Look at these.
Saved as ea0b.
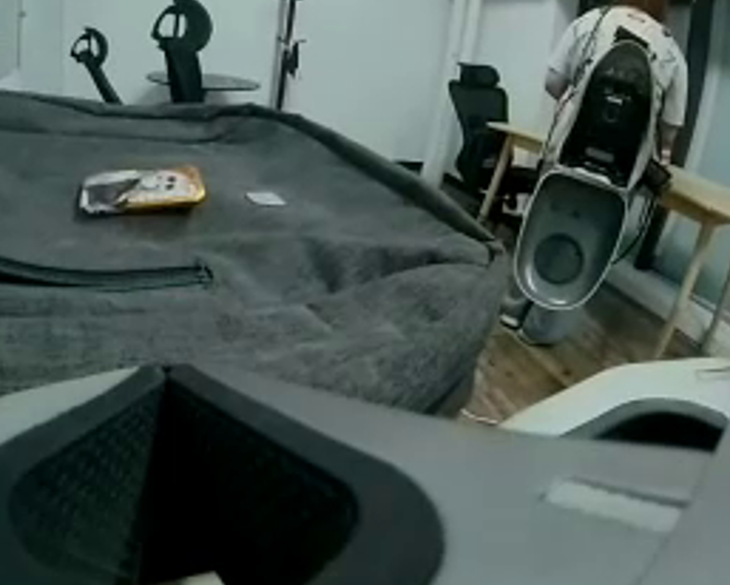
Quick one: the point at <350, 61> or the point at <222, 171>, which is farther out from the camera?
the point at <350, 61>
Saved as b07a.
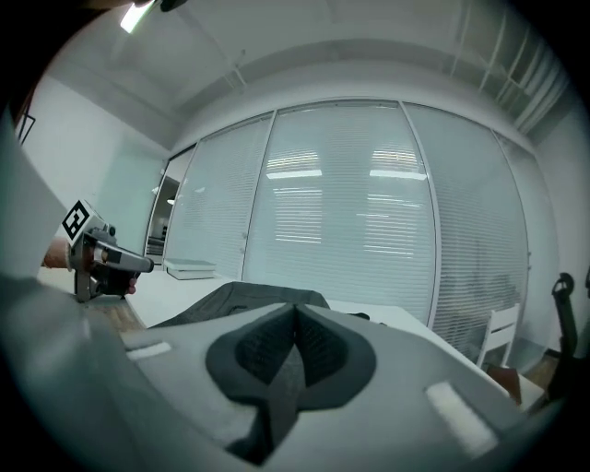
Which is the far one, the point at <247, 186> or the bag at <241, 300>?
the point at <247, 186>
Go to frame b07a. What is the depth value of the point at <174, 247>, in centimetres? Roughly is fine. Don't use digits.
one hundred twelve centimetres
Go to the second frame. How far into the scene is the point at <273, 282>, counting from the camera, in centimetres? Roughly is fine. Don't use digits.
seventy-six centimetres
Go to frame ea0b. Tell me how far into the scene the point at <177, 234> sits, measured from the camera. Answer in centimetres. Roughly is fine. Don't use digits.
twenty centimetres
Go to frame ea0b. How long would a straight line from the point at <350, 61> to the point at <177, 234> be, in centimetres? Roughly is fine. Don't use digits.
three hundred forty-five centimetres
